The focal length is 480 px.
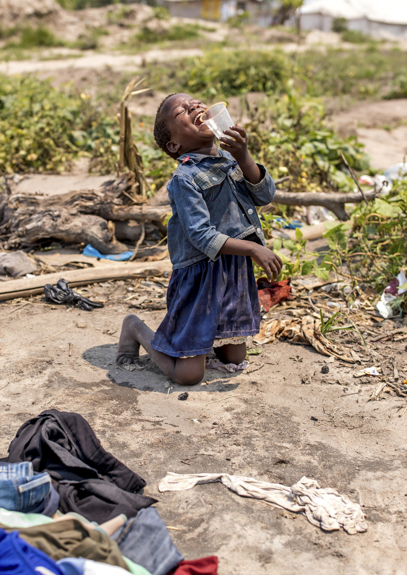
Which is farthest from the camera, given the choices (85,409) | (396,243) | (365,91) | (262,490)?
(365,91)

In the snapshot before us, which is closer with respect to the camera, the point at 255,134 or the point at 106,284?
the point at 106,284

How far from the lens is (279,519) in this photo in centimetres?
167

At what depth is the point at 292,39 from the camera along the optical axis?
22391 mm

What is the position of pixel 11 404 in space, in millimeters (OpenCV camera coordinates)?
(-910, 555, 2277)

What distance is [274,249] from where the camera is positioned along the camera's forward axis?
3.57 m

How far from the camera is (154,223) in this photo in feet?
15.1

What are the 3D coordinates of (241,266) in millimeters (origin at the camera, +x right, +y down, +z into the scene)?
(204, -110, 2562)

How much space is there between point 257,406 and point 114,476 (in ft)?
2.89

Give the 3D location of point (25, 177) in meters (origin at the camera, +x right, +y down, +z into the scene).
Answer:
(-2.12, -1.31, 5.74)

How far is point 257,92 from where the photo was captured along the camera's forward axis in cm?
998

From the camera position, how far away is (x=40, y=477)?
1522 millimetres

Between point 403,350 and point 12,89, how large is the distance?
7.59 metres

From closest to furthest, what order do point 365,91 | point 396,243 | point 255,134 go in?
point 396,243
point 255,134
point 365,91

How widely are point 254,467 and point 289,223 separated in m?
2.88

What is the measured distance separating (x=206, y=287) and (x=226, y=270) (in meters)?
0.15

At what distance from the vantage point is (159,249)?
4.45 m

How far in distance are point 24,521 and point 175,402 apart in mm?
1051

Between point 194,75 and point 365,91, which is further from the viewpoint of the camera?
point 365,91

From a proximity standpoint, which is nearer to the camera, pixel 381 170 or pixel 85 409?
pixel 85 409

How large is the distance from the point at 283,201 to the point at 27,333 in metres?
2.66

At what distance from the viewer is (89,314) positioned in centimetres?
344

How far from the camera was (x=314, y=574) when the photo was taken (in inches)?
57.2
